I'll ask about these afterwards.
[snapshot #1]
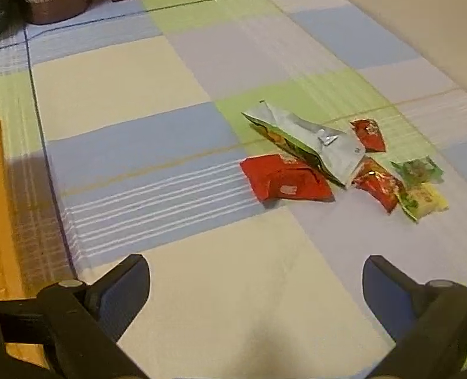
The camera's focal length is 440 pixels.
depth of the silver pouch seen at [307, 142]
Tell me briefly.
37.3 centimetres.
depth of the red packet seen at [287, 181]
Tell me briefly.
Around 34.8 centimetres.
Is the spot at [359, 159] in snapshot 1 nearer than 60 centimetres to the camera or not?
Yes
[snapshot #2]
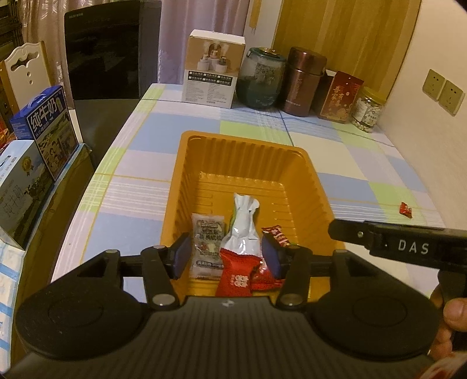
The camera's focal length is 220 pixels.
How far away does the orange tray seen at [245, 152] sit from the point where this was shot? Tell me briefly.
Roughly 35.3 centimetres.
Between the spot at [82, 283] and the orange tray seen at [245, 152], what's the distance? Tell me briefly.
Around 31.7 centimetres, point to point.
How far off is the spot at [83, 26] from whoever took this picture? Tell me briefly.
Around 47.1 centimetres.
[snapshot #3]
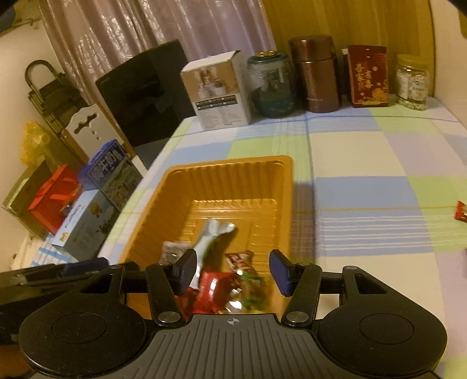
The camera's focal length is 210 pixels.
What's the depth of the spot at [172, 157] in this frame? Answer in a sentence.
It's about 53.9 centimetres away.
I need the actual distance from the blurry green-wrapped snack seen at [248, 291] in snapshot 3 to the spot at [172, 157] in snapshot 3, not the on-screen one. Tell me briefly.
Best guess: 41.0 centimetres.
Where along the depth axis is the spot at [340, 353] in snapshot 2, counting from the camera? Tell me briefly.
Close to 3.5 centimetres.
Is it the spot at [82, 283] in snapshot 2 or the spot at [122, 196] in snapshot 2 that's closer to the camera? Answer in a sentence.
I'd say the spot at [82, 283] in snapshot 2.
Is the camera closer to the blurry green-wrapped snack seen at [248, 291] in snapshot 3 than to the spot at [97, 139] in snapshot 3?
Yes
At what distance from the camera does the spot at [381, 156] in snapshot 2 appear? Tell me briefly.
Roughly 54.0 centimetres from the viewpoint.
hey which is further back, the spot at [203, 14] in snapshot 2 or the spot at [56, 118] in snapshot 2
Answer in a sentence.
I'd go with the spot at [203, 14] in snapshot 2.
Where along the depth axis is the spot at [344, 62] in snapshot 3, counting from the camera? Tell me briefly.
About 40.7 centimetres from the camera.
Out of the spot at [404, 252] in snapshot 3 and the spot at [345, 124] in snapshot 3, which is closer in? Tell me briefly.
Should be the spot at [404, 252] in snapshot 3.
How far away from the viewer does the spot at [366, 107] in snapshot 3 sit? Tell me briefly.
44.9 centimetres, roughly.
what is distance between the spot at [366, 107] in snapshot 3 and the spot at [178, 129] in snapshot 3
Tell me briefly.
Looks like 55.2 centimetres.
